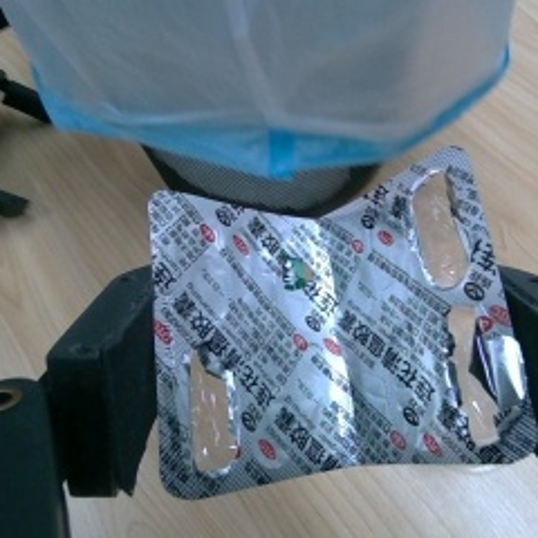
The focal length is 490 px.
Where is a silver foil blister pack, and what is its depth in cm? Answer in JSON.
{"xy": [337, 350], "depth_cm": 8.4}
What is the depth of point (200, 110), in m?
0.224
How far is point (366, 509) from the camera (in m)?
0.261
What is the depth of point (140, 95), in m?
0.219
